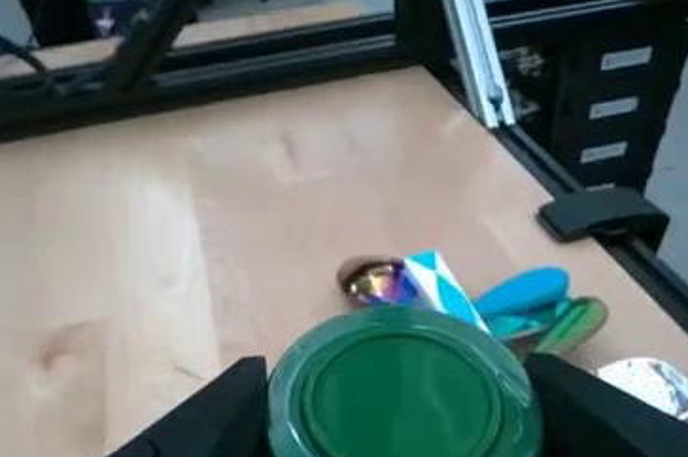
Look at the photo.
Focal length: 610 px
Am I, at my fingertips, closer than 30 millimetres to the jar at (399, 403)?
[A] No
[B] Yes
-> B
